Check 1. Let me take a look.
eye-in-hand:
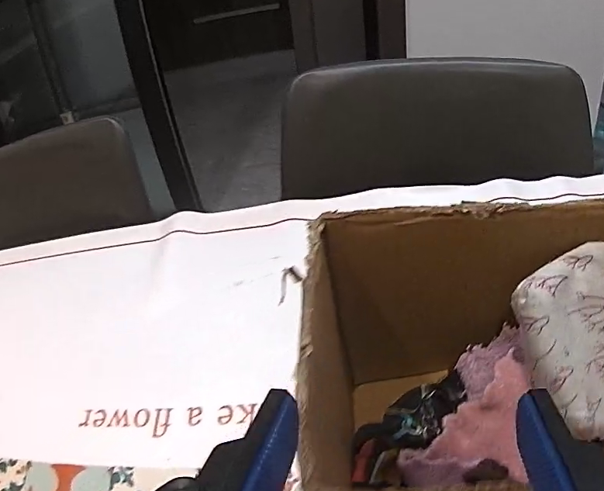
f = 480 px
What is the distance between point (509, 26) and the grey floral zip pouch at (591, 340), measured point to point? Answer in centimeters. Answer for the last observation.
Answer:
115
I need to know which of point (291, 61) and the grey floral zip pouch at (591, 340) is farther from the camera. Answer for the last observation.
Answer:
point (291, 61)
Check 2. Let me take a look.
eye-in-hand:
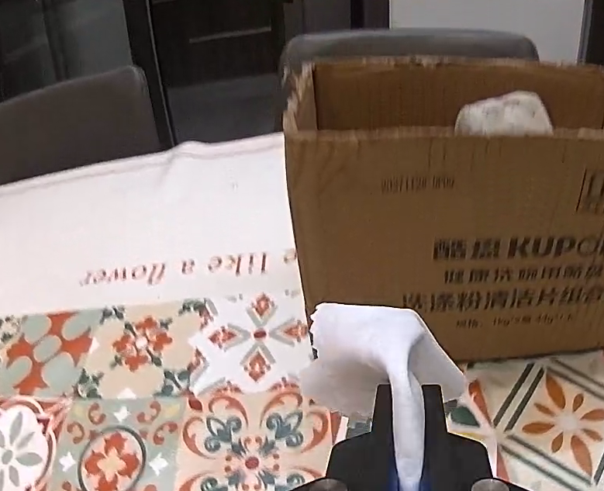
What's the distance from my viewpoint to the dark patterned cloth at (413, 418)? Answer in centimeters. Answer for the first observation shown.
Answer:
24
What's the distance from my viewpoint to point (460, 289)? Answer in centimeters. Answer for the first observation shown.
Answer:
26
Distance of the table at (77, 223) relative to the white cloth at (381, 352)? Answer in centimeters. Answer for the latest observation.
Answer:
48
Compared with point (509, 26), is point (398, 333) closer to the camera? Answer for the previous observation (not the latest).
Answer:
Yes
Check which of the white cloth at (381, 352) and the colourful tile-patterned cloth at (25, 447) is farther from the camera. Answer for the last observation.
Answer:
colourful tile-patterned cloth
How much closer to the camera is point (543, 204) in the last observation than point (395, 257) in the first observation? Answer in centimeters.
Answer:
5
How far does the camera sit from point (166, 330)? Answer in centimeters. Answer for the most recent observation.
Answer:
34
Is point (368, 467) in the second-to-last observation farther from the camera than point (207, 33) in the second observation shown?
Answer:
No
